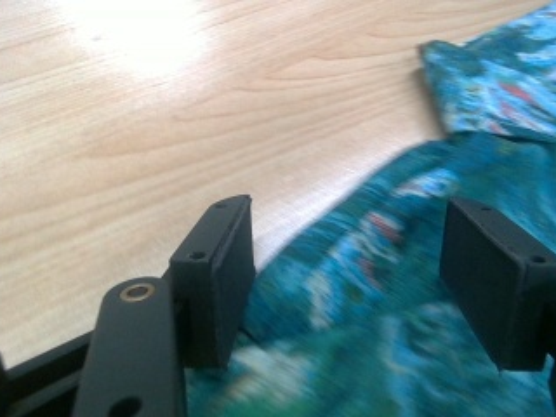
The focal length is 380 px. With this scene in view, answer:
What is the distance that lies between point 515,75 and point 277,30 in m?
0.103

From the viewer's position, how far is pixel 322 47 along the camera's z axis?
6.24 inches

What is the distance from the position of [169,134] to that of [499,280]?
11.1cm

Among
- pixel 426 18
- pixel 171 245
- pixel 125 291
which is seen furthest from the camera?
pixel 426 18

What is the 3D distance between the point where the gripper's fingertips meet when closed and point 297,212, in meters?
0.018

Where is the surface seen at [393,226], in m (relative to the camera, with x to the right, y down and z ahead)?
(0.033, 0.005, 0.105)

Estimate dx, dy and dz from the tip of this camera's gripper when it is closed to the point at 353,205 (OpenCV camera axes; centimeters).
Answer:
(0.3, -0.7, 0.8)

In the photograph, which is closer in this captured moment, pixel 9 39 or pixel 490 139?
pixel 490 139

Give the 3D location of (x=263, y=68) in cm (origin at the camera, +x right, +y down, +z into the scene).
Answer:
(-0.6, -5.6, 15.2)

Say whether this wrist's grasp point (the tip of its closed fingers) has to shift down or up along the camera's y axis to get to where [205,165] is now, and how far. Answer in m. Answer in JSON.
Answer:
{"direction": "up", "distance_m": 0.021}

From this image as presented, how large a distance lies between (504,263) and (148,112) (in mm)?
124

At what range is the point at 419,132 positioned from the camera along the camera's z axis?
0.136 metres

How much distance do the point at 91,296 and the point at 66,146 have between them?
55mm

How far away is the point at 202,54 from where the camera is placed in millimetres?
155

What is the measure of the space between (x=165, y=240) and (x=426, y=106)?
0.353ft

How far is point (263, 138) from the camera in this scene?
0.442 ft

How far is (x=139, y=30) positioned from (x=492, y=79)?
14.7 centimetres

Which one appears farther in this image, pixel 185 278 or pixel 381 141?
pixel 381 141

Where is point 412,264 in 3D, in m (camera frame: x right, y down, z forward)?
(0.035, 0.015, 0.095)

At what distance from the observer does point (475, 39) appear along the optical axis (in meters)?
0.163

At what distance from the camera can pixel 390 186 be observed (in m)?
0.122

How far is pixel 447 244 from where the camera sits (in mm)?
92

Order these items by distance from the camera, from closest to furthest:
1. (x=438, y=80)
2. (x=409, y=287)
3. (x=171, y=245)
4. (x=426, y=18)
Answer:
(x=409, y=287) → (x=171, y=245) → (x=438, y=80) → (x=426, y=18)

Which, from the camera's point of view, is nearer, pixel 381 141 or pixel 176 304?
pixel 176 304

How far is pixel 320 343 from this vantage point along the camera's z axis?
0.084 meters

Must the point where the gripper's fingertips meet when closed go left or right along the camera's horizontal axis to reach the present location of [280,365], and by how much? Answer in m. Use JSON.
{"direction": "left", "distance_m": 0.020}

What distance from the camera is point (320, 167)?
0.129m
